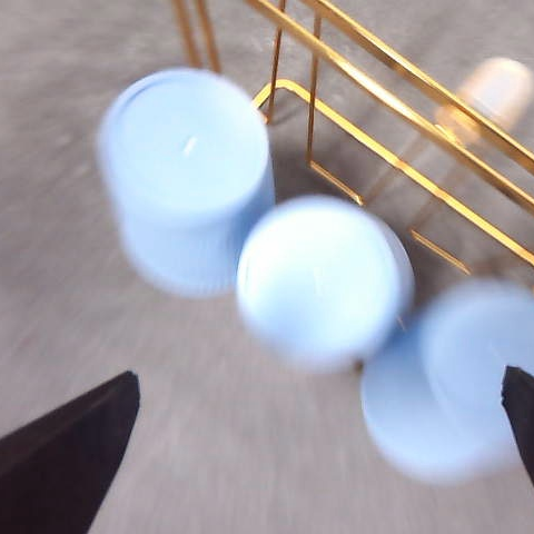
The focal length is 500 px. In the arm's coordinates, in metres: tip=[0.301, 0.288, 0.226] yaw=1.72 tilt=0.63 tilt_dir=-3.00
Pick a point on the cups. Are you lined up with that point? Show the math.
Cups: at (320, 277)
Spot straight below the gripper: (319, 392)
Offset right in the picture ≈ 0.000 m
Offset up in the picture ≈ 0.037 m
Picture right, in the arm's axes = (cos(yaw), sin(yaw)) = (cos(1.72), sin(1.72)) = (-0.149, 0.989)
Picture up, in the arm's axes = (-sin(yaw), cos(yaw)) = (-0.989, -0.149)
Move = offset right * picture right + offset up * picture up = 0.000 * (-0.149, 0.989) + 0.037 * (-0.989, -0.149) = (-0.037, -0.006) m
New position = tip + move = (0.301, 0.288) + (-0.037, -0.006) = (0.264, 0.282) m
Distance to move = sqrt((-0.037)^2 + (-0.006)^2) = 0.037 m
Lined up (within 0.02 m)? 0.037 >= 0.02, so no
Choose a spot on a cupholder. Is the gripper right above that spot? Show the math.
Cupholder: at (424, 124)
Spot straight below the gripper: (319, 392)
Offset right in the picture ≈ 0.030 m
Offset up in the picture ≈ 0.080 m
Picture right, in the arm's axes = (cos(yaw), sin(yaw)) = (cos(1.72), sin(1.72)) = (-0.149, 0.989)
Picture up, in the arm's axes = (-sin(yaw), cos(yaw)) = (-0.989, -0.149)
Move = offset right * picture right + offset up * picture up = 0.030 * (-0.149, 0.989) + 0.080 * (-0.989, -0.149) = (-0.084, 0.018) m
New position = tip + move = (0.301, 0.288) + (-0.084, 0.018) = (0.217, 0.306) m
Distance to move = sqrt((-0.084)^2 + 0.018^2) = 0.086 m
Lined up (within 0.02 m)? 0.086 >= 0.02, so no
